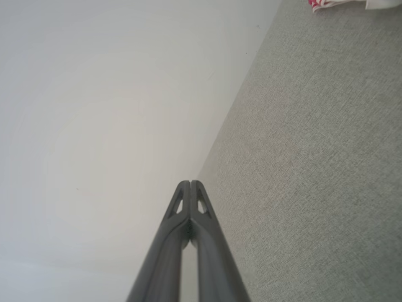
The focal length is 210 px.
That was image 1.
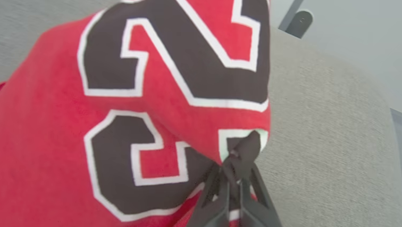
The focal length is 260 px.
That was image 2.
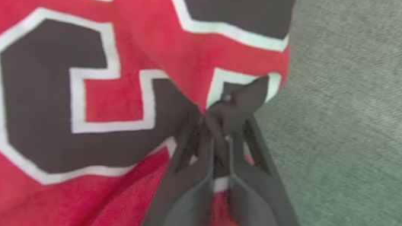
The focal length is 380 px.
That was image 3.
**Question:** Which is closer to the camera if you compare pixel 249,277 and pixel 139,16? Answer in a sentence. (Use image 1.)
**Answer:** The closer one is pixel 249,277.

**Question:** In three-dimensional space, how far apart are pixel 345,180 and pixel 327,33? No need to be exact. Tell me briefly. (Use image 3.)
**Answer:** Estimated: 51 mm.

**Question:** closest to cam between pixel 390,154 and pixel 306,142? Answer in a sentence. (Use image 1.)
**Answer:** Pixel 390,154 is in front.

